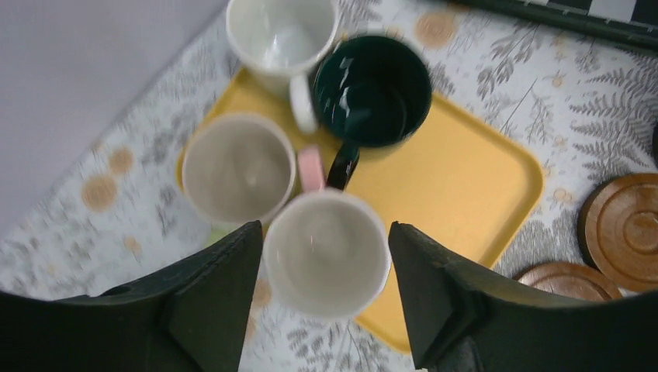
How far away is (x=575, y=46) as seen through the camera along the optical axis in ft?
1.049

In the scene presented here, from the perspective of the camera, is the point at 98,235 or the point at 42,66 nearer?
the point at 42,66

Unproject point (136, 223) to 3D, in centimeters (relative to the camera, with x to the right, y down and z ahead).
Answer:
(-20.2, 3.6, 34.4)

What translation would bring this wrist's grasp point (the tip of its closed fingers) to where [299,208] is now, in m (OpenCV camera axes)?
(-0.019, -0.006, 0.070)

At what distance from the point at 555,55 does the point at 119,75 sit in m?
0.421

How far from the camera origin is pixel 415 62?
0.248 m

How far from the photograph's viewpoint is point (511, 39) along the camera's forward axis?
1.066 ft

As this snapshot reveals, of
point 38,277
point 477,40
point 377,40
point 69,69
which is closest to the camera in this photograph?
point 377,40

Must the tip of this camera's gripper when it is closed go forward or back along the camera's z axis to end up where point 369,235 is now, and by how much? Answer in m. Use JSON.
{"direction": "forward", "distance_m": 0.075}

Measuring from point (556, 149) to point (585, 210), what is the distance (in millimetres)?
61

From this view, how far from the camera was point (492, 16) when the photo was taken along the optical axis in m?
0.327

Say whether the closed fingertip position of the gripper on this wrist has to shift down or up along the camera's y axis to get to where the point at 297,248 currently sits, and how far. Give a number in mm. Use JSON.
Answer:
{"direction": "down", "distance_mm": 25}

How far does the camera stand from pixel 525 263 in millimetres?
311

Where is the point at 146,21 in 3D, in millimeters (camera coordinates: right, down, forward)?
(-165, -151, 296)

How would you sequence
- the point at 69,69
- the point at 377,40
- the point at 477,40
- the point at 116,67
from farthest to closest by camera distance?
the point at 477,40
the point at 116,67
the point at 69,69
the point at 377,40

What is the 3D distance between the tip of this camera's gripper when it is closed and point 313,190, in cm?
8.3

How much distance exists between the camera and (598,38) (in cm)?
30.8

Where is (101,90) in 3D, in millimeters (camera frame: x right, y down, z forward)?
(-216, -94, 311)

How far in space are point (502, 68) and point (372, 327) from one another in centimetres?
27.9

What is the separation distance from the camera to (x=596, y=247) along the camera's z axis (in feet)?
0.974

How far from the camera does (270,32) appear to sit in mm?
318

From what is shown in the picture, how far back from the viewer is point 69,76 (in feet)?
0.906

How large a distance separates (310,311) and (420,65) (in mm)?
190

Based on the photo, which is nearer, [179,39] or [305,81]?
[305,81]

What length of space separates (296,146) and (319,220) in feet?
0.373

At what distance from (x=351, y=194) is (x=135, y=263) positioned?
233 mm
